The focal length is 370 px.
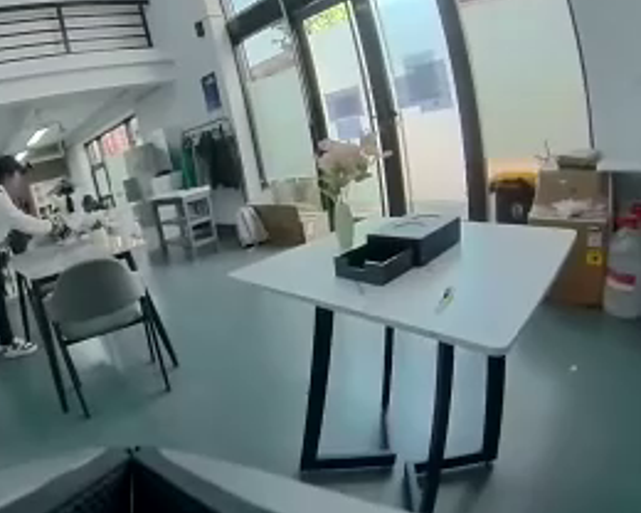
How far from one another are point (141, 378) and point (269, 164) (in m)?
3.482

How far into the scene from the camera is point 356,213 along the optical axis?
438.7cm

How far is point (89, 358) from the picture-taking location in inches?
78.81

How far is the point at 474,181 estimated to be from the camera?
3.516 meters

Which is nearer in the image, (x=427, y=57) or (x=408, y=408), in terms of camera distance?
(x=408, y=408)

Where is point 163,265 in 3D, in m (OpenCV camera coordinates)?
(-1.707, 0.093, 3.944)

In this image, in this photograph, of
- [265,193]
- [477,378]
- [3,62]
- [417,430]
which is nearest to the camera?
[417,430]

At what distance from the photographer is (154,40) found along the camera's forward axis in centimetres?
468.2

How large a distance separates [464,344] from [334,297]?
28.6cm

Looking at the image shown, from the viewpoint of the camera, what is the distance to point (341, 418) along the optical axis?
1542 mm

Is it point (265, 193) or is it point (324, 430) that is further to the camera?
point (265, 193)

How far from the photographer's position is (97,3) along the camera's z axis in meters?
3.861

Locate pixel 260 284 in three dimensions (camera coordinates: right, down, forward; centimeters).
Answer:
(-14.4, 7.0, 93.0)

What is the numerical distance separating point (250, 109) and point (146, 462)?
4.962 metres

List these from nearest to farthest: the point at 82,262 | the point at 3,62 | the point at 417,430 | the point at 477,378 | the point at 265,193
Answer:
1. the point at 82,262
2. the point at 417,430
3. the point at 477,378
4. the point at 3,62
5. the point at 265,193

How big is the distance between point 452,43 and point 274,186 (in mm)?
2561

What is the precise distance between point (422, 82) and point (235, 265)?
2.450 m

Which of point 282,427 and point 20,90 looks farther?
point 20,90

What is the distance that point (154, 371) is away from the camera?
1.887 meters

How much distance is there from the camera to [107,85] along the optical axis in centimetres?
397.2

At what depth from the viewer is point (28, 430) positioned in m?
1.309

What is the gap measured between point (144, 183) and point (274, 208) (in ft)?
7.003

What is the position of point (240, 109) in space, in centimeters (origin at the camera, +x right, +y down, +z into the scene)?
(-87.8, -181.4, 445.5)
